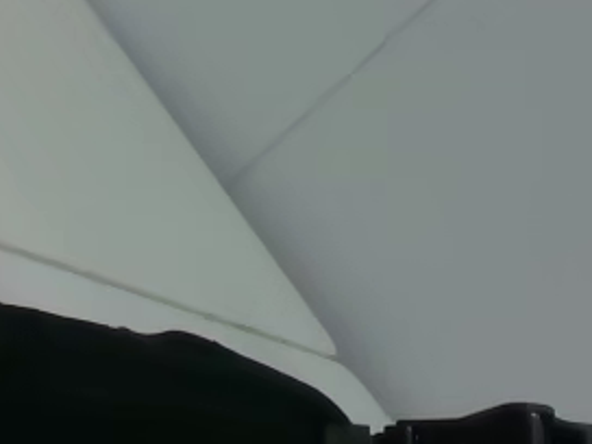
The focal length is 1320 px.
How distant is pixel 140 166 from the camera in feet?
2.909

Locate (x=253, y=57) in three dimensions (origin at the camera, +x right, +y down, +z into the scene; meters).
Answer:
(-0.034, -0.134, 1.070)

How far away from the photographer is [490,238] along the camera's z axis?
3.211 feet

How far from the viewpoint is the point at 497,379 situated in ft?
3.145

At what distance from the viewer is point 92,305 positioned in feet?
2.043

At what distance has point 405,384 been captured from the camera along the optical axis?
3.222 feet

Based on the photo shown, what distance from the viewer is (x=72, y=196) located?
720 millimetres

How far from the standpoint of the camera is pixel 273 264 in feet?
3.328

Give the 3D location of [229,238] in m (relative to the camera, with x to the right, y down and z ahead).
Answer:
(-0.048, 0.012, 0.949)

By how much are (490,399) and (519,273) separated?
0.303 ft

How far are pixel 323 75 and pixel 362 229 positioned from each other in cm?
13.0

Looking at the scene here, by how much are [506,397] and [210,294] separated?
0.263 meters

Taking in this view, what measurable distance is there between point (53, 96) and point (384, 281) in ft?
1.004

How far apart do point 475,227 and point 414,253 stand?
0.049 metres

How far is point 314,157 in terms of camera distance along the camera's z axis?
3.410 ft

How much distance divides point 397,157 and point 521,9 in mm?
145

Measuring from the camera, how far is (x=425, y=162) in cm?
100.7

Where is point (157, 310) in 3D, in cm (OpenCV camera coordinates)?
(-7.4, 4.7, 70.5)
